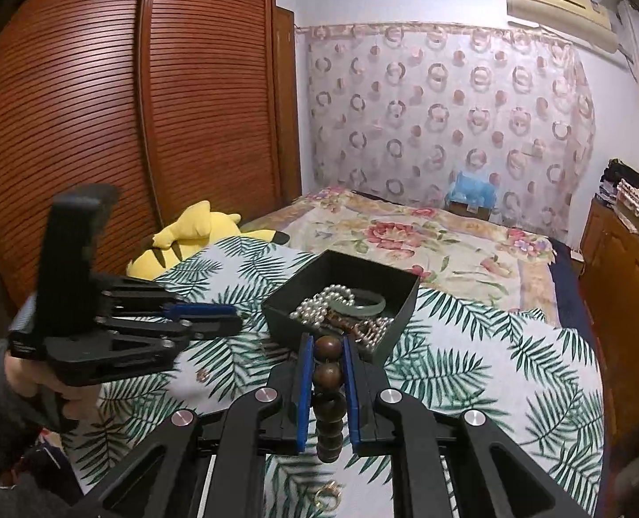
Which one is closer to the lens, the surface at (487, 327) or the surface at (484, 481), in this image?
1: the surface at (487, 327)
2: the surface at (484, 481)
2: the surface at (484, 481)
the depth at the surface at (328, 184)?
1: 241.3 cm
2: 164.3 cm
1: 241.3 cm
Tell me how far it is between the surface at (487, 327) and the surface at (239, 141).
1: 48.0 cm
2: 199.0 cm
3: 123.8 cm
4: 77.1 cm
3: 123.8 cm
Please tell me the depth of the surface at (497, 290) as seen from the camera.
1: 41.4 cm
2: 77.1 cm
2: 77.1 cm
